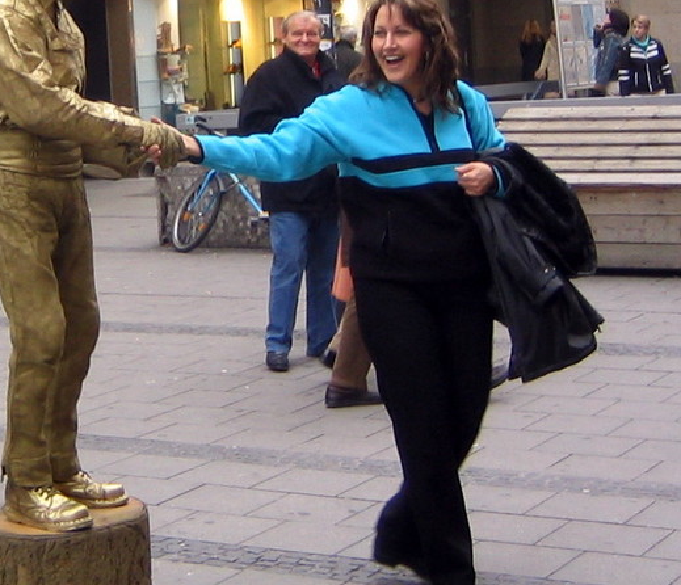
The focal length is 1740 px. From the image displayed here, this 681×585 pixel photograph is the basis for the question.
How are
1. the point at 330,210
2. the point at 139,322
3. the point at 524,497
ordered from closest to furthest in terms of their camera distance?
the point at 524,497, the point at 330,210, the point at 139,322

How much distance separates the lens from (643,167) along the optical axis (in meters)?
11.6

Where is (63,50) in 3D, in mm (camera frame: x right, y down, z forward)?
(-766, -670, 4790)

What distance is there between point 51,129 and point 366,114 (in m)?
0.98

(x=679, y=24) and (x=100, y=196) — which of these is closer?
(x=100, y=196)

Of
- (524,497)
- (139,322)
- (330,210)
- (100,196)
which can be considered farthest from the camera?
(100,196)

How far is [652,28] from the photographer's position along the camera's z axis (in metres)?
24.7

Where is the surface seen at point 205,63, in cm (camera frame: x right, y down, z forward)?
(-184, -312, 2357)

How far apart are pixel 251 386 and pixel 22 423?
3.91 m

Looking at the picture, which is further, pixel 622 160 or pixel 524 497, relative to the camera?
pixel 622 160

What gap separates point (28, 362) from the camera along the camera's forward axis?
4845mm

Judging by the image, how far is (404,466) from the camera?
17.0 ft

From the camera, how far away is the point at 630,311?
10.4m

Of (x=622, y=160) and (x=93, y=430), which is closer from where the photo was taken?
(x=93, y=430)

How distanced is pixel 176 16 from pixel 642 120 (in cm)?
1170

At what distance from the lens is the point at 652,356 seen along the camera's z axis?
905 cm

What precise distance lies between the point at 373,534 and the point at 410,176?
56.5 inches

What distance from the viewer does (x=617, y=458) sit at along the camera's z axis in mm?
6956

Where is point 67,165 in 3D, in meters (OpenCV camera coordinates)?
(-0.76, -0.35, 4.85)

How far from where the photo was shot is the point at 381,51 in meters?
5.10

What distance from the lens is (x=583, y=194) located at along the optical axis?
11.6 metres

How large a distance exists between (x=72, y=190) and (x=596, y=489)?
2.56 m

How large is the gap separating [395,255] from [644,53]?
1506 cm
